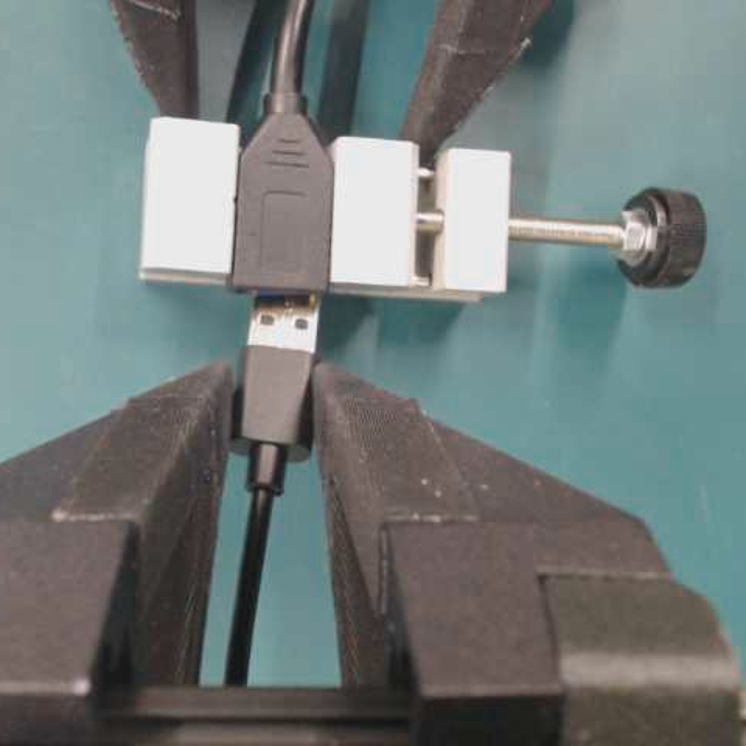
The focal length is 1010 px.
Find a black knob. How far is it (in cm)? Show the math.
Position in the image: (676, 213)
Opposite edges: (658, 286), (670, 190)
Size in the image = √((670 − 658)² + (286 − 190)²) = 97 px
Real size ≈ 1.9 cm
Depth = focal length × real size / size in the image = 1010 × 1.9 / 97 = 19.8 cm
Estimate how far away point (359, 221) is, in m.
0.182
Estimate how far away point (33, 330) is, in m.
0.191
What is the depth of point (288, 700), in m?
0.075
